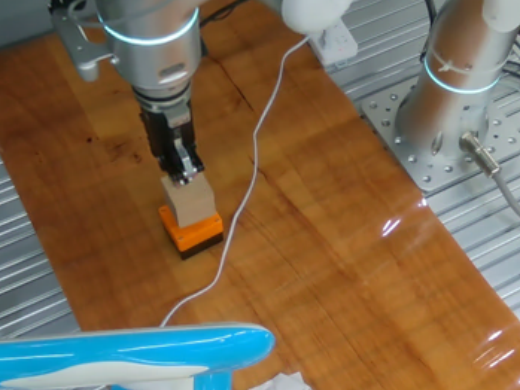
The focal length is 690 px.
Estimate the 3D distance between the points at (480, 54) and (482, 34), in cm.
3.8
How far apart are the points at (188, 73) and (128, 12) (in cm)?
11.3
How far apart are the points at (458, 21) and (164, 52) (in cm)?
48.2
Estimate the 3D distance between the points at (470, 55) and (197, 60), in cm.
46.0
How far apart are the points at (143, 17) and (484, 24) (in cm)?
52.2
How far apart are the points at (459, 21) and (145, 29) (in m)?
0.51
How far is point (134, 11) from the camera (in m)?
0.64
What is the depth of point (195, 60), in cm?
74.6
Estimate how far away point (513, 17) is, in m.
0.95
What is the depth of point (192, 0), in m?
0.68
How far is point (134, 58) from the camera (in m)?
0.71
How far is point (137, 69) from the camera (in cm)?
71.7
